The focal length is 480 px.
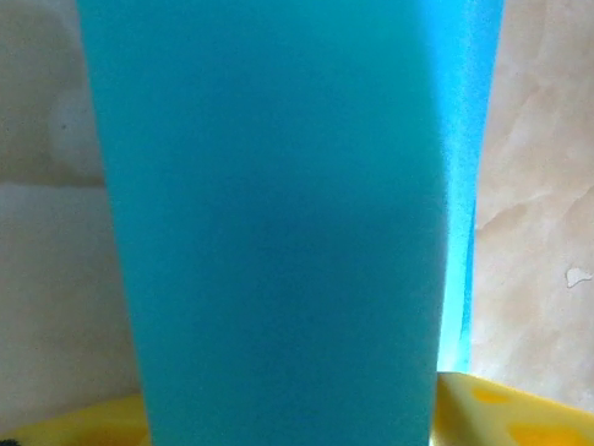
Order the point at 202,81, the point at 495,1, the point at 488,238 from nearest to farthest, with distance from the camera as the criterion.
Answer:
1. the point at 202,81
2. the point at 495,1
3. the point at 488,238

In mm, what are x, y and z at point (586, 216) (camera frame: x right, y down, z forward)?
(87, -2, 139)

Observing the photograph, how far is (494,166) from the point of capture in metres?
0.11

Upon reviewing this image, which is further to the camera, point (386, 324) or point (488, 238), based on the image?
point (488, 238)

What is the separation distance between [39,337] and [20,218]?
19 mm

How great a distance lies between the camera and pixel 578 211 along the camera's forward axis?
13.7 centimetres

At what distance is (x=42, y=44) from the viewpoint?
6.3 cm

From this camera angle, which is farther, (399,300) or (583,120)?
(583,120)

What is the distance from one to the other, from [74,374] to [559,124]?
0.399ft

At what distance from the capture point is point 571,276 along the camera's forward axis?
146 mm

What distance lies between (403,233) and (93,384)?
5.8cm

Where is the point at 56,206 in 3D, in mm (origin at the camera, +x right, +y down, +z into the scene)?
(-34, -2, 70)

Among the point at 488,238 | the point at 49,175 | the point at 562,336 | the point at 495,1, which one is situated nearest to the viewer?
the point at 49,175

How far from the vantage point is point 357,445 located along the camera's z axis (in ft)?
0.20

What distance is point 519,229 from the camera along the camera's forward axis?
12.5 centimetres

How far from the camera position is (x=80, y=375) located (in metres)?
0.08

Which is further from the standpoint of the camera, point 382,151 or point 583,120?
point 583,120

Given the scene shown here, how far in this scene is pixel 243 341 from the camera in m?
0.05

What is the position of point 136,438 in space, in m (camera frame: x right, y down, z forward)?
(-0.024, 0.032, 0.072)

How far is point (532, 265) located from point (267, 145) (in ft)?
0.37

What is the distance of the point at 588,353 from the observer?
0.17 m

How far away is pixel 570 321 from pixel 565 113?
0.239 ft

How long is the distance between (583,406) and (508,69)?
144mm
